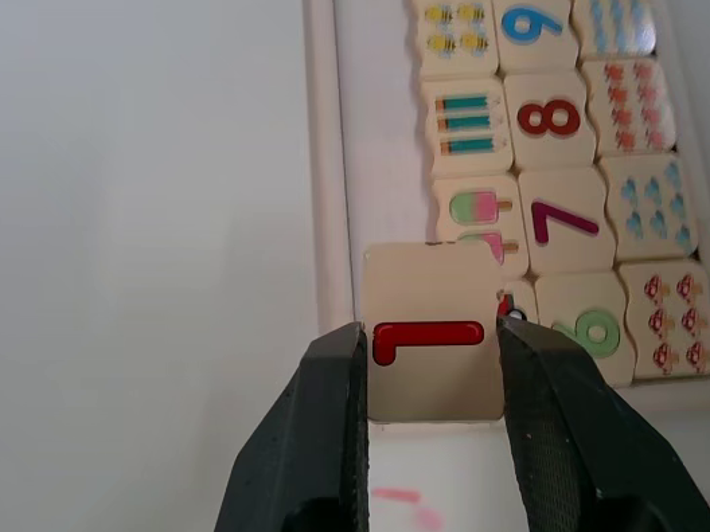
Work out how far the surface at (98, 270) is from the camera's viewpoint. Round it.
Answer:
18 cm.
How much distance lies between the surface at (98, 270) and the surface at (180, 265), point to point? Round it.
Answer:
3 cm.
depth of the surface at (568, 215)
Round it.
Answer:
17 cm.
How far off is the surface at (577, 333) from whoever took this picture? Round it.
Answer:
16 cm.
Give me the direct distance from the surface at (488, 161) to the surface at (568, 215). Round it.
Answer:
3 cm.
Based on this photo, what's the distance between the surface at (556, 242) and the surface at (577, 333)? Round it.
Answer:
3 cm.
